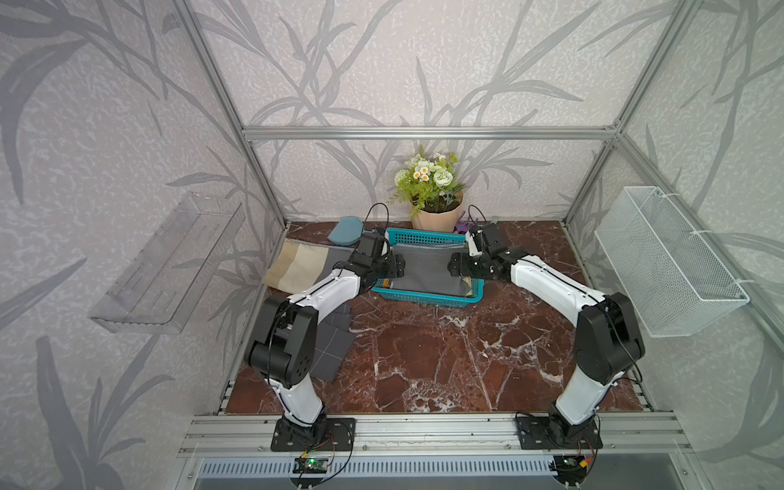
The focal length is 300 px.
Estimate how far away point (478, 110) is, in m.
0.94
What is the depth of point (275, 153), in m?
1.04
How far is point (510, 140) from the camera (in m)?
1.02
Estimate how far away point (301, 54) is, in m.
0.81
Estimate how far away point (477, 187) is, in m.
1.17
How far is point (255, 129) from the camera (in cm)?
95.8
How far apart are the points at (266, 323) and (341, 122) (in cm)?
70.0
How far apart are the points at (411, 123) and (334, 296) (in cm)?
63.9
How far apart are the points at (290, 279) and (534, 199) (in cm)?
97.2
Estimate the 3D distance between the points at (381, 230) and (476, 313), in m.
0.41
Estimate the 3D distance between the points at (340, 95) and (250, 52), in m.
0.25
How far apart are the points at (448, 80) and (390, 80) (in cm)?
16.7
